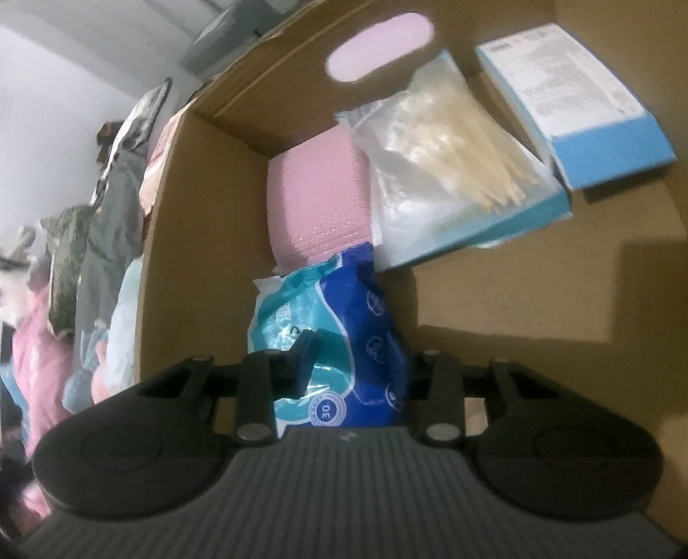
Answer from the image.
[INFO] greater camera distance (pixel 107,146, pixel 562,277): Pixel 107,146
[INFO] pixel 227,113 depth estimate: 20 cm
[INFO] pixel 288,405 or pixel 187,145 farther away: Pixel 187,145
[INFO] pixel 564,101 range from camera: 13 cm
